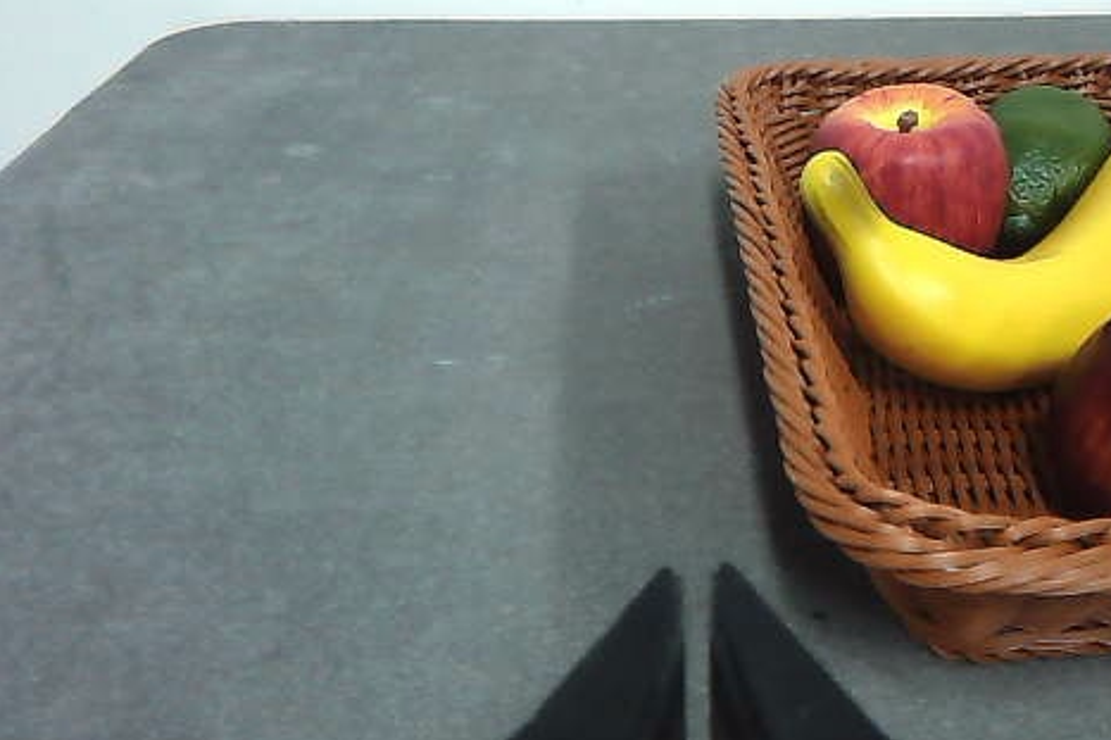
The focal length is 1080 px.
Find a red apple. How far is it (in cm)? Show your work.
Location: (926, 153)
Edges: (860, 96), (1003, 221)
Span in the image = √((1003 - 860)² + (221 - 96)²) = 190 px
Actual span ≈ 6.5 cm
Depth = focal length × actual span / span in the image = 1080 × 6.5 / 190 = 36.9 cm
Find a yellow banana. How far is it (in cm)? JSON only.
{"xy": [969, 320], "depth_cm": 30.5}
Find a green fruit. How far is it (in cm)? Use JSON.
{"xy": [1057, 136], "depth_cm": 38.8}
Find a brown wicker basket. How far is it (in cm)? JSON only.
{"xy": [909, 469], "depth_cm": 30.8}
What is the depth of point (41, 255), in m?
0.425
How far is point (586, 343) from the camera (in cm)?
37.8
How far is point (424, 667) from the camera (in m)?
0.259
